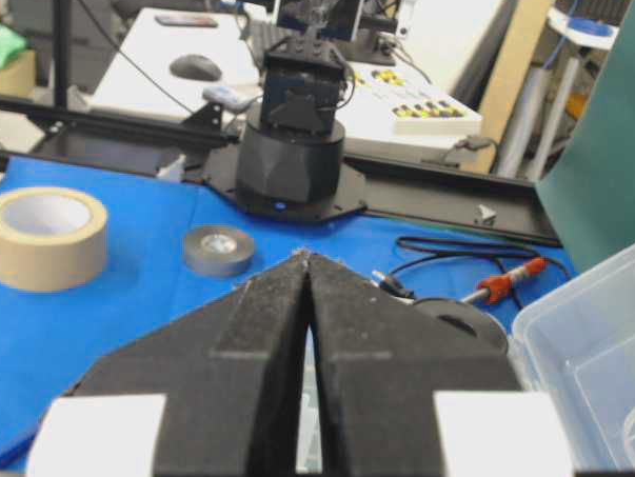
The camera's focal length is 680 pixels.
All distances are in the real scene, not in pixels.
what is distance between point (340, 358) and point (374, 194)
75.5 cm

I want the one farther from the camera, point (340, 358) or point (363, 161).
point (363, 161)

I'd like the distance from the camera to point (374, 194).
83.7 cm

Not the pixel distance, the real one: how far is point (475, 354) from point (311, 128)?
63.2 cm

How far off is point (388, 451) from whoever took this picture?
7.6 cm

Is point (475, 354) nearer to the point the photo was taken from than point (80, 272)? (Y/N)
Y

From where this photo was taken, how far away is point (311, 128)?
71.0 cm

What's the spatial distance between point (388, 451) and point (363, 161)?
82.7 cm

